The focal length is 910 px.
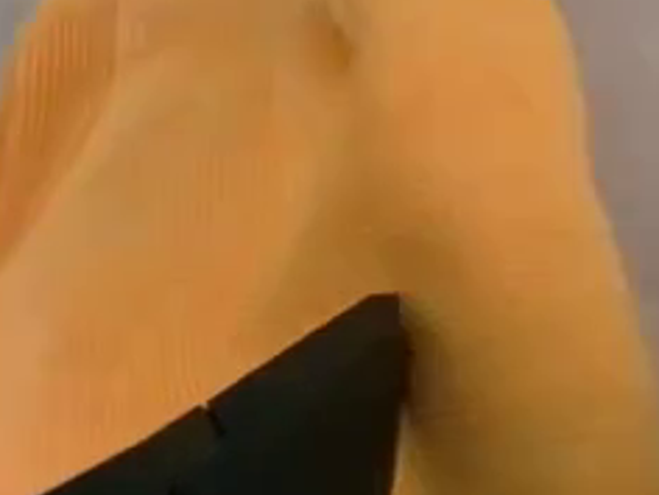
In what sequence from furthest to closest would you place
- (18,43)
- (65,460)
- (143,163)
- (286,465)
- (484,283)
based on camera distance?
(18,43) > (143,163) > (65,460) > (484,283) > (286,465)

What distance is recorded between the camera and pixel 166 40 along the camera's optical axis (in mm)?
223

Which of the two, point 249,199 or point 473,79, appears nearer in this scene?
point 473,79

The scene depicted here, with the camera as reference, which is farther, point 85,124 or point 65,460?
point 85,124

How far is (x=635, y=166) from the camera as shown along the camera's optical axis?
176 millimetres

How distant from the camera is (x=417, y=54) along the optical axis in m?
0.115

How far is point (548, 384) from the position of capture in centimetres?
10.3

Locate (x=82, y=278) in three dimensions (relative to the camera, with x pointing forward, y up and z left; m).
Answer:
(0.195, -0.006, 0.048)

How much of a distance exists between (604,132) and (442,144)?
84 mm

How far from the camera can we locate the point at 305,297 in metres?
0.180

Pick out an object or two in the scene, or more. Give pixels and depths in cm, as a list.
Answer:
- cloth [448,225]: 10.8 cm

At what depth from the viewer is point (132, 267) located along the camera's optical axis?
0.193 metres

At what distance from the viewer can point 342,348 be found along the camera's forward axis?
0.090m

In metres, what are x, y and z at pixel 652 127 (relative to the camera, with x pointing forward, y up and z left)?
(0.179, 0.025, -0.067)

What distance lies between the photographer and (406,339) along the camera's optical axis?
0.347ft

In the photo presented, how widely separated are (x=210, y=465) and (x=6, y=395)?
132 millimetres

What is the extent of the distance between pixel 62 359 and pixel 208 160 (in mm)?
49

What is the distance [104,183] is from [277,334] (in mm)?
55
